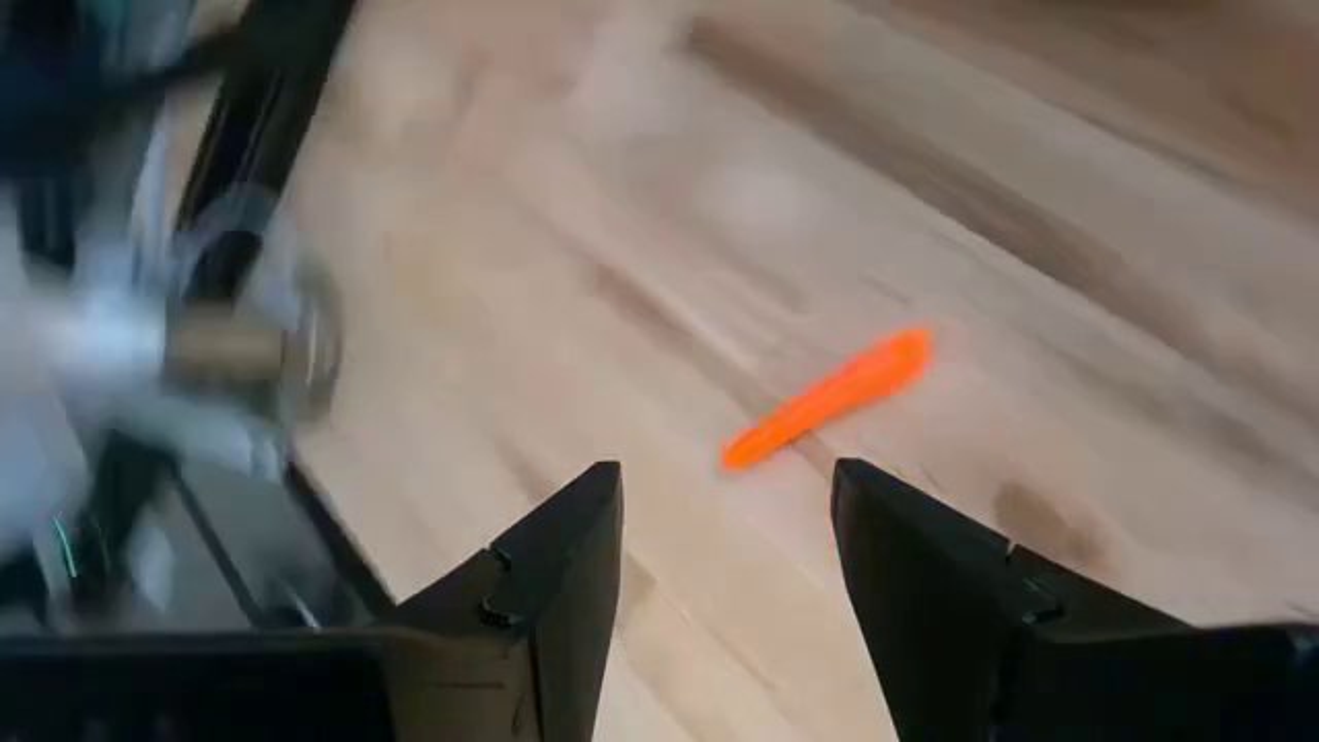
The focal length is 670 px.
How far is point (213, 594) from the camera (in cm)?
48.1
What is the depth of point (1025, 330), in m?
0.21
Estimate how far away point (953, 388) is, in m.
0.22
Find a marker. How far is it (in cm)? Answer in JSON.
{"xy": [829, 398], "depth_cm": 23.9}
